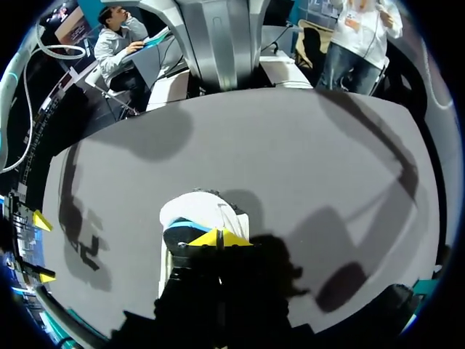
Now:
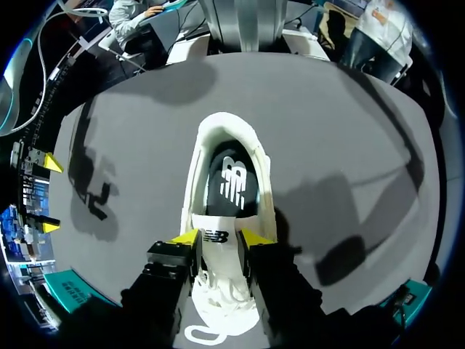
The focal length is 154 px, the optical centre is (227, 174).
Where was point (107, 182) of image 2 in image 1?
[95, 235]
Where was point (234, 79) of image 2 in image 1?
[212, 126]
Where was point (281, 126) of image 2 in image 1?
[264, 174]
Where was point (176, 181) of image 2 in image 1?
[163, 239]
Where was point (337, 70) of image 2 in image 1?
[317, 96]
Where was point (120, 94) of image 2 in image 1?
[102, 143]
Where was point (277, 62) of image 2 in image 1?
[255, 100]
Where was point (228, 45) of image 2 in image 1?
[207, 81]
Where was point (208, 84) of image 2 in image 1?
[186, 133]
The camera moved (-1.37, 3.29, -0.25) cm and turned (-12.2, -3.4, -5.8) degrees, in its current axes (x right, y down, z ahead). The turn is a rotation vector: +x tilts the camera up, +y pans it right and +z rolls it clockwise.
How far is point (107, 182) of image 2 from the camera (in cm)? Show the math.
Match in image 1: (95, 235)
Lens distortion: too large to triangulate
Depth ≈ 25.4 cm
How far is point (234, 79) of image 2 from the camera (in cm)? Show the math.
Match in image 1: (212, 126)
Lens distortion: too large to triangulate
Depth ≈ 25.3 cm
